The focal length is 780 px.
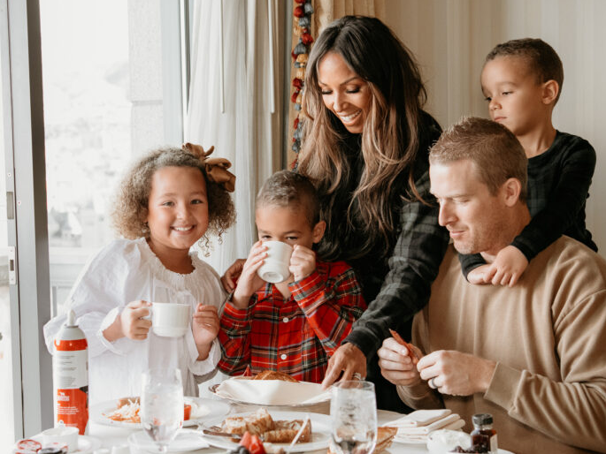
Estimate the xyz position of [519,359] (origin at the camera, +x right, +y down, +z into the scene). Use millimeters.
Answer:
(507, 310, 1828)

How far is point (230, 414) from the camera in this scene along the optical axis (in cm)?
172

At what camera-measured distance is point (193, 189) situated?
2.18 meters

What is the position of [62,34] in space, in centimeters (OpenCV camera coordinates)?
(-112, -90, 364)

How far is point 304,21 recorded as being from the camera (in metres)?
2.80

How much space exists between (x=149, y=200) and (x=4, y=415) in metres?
1.37

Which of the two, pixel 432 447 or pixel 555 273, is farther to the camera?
pixel 555 273

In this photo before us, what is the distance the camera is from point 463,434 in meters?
1.47

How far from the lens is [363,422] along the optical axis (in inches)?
48.8

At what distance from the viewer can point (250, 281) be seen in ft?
6.91

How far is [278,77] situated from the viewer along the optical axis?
9.34ft

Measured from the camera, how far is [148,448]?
151 centimetres

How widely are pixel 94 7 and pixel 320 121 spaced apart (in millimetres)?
1792

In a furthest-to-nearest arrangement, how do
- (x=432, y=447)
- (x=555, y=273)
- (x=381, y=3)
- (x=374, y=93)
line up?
(x=381, y=3)
(x=374, y=93)
(x=555, y=273)
(x=432, y=447)

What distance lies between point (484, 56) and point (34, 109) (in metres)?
1.98

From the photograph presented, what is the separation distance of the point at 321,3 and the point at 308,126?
670 mm

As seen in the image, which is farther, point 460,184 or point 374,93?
point 374,93

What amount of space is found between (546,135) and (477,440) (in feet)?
4.67

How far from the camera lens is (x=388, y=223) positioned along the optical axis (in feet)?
7.18

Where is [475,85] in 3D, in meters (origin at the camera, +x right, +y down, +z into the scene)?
(0.76, -0.62, 3.42)

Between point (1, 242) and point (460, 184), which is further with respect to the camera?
point (1, 242)

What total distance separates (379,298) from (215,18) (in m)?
1.16

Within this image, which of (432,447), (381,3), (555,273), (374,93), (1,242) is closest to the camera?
(432,447)
